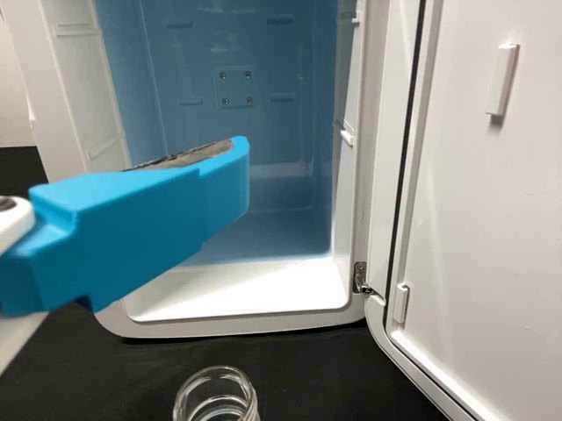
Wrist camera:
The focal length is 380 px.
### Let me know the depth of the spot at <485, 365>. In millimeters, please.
~254 mm

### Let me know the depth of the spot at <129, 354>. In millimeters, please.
~365 mm

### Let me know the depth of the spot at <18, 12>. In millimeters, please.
~251 mm

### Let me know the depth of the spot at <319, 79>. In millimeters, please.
~449 mm

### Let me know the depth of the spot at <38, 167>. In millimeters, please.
~832 mm

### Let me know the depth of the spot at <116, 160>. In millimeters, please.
~349 mm

